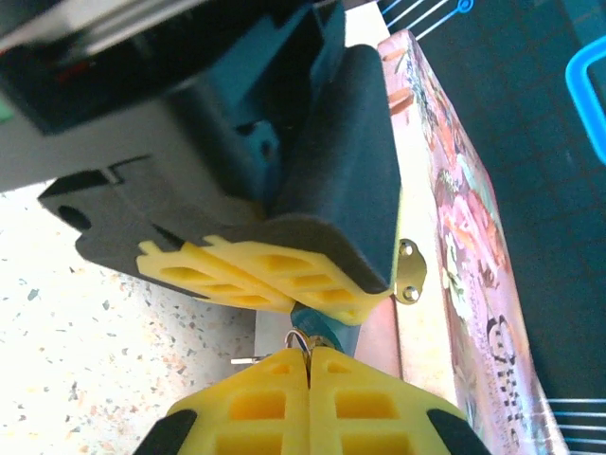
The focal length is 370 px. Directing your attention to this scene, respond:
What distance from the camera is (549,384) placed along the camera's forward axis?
0.482m

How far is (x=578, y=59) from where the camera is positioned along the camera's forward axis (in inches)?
15.08

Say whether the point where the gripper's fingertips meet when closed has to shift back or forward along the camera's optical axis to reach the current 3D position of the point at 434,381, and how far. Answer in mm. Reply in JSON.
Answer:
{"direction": "forward", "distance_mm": 18}

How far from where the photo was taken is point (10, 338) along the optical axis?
0.133 metres

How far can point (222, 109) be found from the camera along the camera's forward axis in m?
0.040

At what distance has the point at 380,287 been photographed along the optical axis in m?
0.074

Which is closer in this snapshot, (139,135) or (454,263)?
(139,135)

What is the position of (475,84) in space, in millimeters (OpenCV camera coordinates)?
(208, -178, 447)

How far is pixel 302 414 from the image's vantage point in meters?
0.062

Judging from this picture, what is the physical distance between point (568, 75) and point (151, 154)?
485 millimetres

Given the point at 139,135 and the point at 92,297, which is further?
the point at 92,297

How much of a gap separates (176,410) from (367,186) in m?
0.052

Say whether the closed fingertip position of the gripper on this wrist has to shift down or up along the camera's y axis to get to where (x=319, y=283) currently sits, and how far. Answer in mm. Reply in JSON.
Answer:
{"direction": "up", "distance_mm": 24}

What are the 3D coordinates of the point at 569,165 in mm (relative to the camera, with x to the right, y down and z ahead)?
(297, -74, 410)

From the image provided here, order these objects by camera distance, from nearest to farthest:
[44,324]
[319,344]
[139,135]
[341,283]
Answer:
[139,135], [341,283], [319,344], [44,324]

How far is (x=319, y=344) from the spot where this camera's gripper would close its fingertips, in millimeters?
7

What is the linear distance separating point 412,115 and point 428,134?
0.46 inches

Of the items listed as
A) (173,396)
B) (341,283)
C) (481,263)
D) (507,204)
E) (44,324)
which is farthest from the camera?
(507,204)

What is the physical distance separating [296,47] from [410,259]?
0.086m

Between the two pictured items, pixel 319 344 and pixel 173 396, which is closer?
pixel 319 344

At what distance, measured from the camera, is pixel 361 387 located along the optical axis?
0.072 metres

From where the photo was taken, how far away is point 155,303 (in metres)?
0.172

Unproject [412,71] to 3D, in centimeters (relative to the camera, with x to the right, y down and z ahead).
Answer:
(4.7, -6.9, 15.9)

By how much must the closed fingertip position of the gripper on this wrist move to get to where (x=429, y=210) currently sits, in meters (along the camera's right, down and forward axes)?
(0.044, -0.042, 0.040)

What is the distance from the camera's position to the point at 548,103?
1.338 feet

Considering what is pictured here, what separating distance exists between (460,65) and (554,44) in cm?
9.6

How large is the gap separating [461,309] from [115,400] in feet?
0.463
